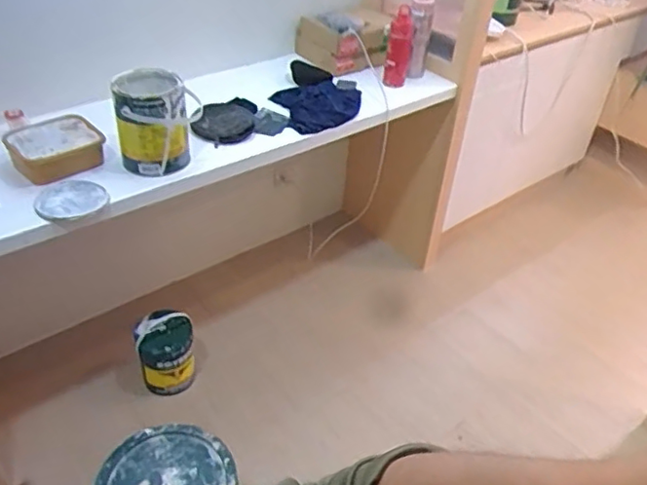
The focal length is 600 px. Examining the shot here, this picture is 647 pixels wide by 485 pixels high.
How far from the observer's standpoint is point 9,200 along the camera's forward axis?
1330 mm

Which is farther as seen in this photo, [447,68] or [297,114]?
[447,68]

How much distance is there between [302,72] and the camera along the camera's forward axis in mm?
1913

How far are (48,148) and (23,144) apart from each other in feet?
0.190

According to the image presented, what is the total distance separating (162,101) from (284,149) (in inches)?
14.76

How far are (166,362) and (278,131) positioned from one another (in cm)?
78.3

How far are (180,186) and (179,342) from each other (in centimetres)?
56.1

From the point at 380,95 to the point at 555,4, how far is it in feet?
3.325

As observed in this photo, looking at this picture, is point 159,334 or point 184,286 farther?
point 184,286

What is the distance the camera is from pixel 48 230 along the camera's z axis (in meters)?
1.297

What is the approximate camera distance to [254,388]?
193.2 centimetres

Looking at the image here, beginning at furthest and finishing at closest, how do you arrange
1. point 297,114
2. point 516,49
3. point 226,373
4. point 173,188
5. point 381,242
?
point 381,242 → point 516,49 → point 226,373 → point 297,114 → point 173,188

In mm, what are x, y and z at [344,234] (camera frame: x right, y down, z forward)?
(85, -34, 2437)

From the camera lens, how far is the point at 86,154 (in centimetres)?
143.3

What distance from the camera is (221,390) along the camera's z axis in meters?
1.934

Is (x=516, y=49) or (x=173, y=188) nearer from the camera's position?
(x=173, y=188)

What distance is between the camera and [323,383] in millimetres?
1932

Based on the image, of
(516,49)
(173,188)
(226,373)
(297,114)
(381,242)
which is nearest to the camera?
(173,188)

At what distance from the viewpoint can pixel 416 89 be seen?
6.330ft

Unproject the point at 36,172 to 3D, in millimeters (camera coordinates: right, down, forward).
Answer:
(-663, -161, 1390)

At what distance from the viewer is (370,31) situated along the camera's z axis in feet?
6.408

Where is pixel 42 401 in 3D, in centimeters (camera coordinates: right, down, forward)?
(-88.6, 50.2, 189.5)

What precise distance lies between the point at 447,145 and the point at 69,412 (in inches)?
61.38
